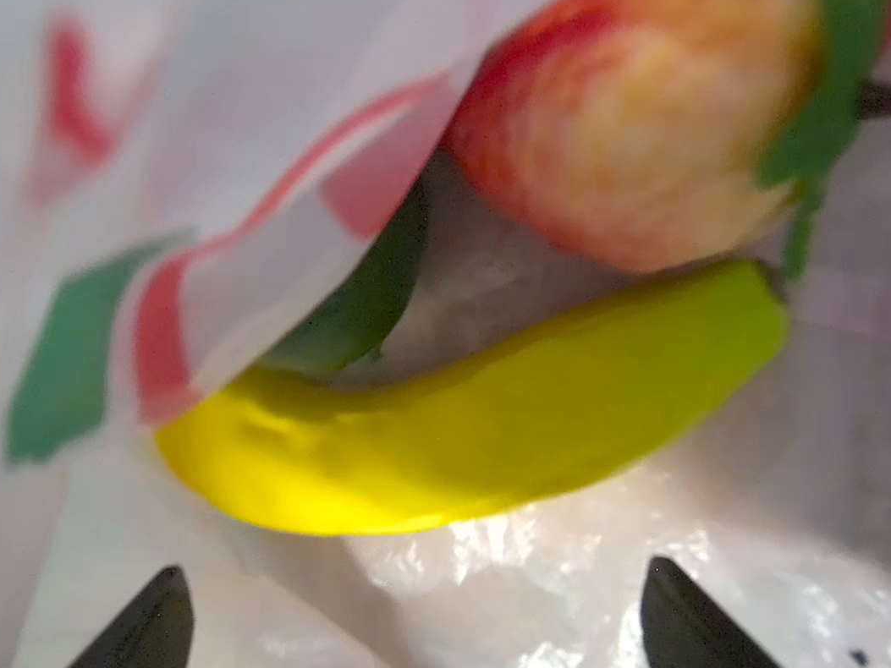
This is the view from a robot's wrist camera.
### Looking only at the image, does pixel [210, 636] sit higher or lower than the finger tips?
lower

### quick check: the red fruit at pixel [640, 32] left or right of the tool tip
right

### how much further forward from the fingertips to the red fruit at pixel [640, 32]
2.4 centimeters

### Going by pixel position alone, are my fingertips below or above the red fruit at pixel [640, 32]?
below

